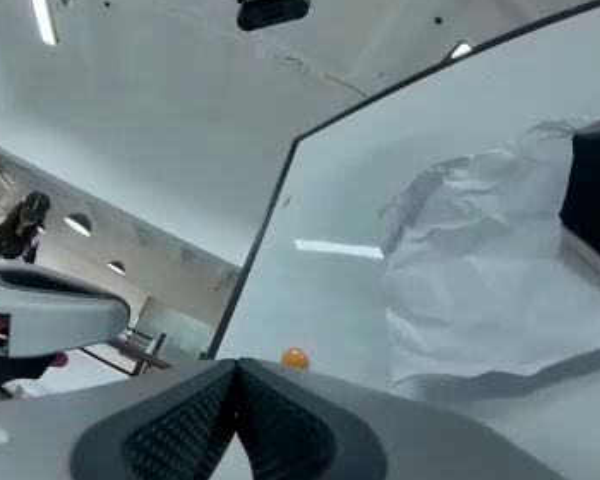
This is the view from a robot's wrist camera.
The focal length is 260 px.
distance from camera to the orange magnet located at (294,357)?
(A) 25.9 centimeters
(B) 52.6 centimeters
A
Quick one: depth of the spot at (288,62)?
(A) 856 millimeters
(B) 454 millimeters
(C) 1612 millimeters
C
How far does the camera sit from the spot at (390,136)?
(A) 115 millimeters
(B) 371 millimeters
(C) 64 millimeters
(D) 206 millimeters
B
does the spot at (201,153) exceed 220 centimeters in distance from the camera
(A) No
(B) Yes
B
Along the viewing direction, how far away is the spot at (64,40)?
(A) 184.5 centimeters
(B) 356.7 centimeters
A
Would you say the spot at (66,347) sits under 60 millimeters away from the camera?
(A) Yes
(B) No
B
